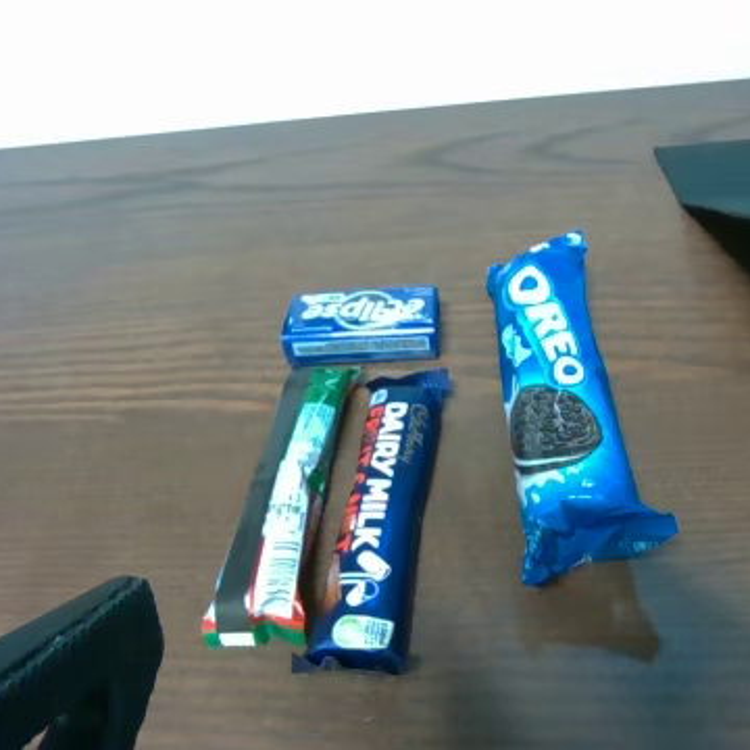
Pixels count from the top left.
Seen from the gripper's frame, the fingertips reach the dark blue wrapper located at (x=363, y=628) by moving 3.3 centimeters to the left, 10.2 centimeters down and 9.5 centimeters forward.
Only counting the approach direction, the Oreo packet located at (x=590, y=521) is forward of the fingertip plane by 11.4 centimeters.
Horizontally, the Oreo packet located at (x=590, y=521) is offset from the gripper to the right.
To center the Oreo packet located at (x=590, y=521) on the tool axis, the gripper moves 4.3 centimeters to the right and 7.3 centimeters down.
